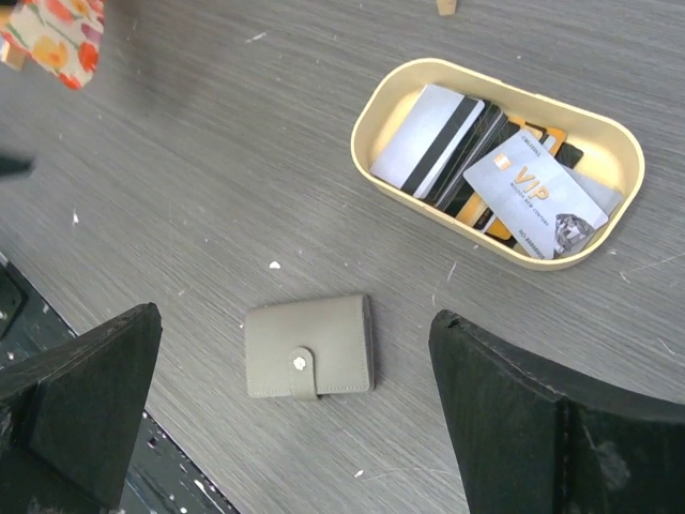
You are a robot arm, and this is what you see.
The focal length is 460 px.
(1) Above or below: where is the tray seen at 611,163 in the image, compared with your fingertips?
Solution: above
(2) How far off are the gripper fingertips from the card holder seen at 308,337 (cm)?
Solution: 21.8
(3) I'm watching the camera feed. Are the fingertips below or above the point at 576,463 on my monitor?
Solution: above
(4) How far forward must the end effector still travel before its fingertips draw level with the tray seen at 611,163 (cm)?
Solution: 16.7
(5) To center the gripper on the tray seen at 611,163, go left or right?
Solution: right
